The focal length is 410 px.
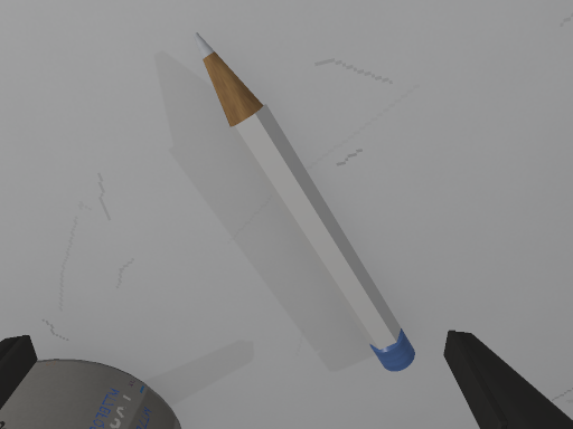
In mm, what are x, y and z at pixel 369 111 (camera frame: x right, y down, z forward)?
(19, -24, 95)

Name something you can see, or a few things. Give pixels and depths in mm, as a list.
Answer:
- pencil [307,211]: 95 mm

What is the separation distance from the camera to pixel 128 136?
0.097 metres

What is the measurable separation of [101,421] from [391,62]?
0.376 feet

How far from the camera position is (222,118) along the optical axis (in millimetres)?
96

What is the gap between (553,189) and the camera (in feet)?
0.337

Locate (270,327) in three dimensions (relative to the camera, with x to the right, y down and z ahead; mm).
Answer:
(-5, 34, 120)

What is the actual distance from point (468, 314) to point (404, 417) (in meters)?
0.044

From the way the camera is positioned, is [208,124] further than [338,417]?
No

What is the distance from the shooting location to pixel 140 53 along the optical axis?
9.0 centimetres

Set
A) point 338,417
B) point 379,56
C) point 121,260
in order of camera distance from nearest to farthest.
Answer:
point 379,56 → point 121,260 → point 338,417

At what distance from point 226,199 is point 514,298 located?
0.282ft

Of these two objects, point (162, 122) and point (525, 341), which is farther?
point (525, 341)

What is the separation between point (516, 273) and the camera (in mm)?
113

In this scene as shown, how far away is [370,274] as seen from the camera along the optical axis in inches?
4.44

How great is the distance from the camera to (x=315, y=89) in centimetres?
9.3

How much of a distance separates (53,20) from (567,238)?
13.6cm

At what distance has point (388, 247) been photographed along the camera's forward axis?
0.359 feet
